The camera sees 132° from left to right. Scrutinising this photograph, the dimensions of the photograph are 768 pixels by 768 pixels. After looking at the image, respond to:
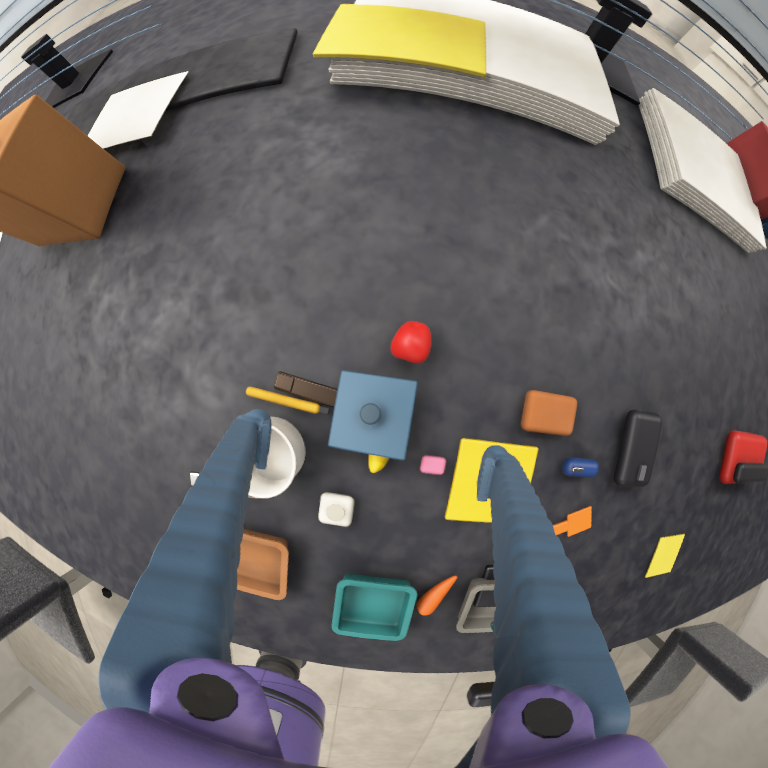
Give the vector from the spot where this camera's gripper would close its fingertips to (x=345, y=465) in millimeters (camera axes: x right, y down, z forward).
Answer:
(-49, 56, 181)

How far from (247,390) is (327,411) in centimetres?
12.2

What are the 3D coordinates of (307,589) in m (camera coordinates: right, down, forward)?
(-0.129, 0.348, 0.482)

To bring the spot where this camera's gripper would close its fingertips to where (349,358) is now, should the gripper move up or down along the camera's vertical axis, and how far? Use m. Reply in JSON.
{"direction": "up", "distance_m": 0.100}

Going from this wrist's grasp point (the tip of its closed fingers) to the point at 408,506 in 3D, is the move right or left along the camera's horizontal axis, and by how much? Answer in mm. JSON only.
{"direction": "right", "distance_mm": 45}

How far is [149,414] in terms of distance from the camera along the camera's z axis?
0.469m

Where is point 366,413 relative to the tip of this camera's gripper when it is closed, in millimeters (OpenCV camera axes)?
(-15, -25, 139)

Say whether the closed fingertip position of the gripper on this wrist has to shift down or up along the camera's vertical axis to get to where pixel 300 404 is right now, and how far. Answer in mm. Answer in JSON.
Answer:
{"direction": "up", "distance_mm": 35}

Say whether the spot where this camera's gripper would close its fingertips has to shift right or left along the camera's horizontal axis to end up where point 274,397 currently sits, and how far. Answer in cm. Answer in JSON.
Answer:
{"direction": "left", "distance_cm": 14.9}

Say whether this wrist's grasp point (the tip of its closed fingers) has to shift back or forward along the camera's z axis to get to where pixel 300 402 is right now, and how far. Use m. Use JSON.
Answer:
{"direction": "forward", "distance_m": 0.165}

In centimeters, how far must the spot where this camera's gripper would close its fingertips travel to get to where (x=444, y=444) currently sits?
20.8

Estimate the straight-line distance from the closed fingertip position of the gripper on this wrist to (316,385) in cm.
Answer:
20.0

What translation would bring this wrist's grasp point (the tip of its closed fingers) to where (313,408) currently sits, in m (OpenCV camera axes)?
(-0.091, -0.029, 0.165)

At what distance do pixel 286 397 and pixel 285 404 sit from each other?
0.010 metres

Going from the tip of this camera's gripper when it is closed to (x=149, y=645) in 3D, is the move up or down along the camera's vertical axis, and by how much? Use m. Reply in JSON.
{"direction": "up", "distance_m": 0.017}

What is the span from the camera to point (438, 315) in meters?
0.474

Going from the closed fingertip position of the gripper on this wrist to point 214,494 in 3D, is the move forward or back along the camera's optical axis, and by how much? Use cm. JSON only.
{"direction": "back", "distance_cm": 18.5}

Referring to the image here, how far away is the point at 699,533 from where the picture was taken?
50.0 centimetres

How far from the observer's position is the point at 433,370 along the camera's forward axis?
0.476 metres
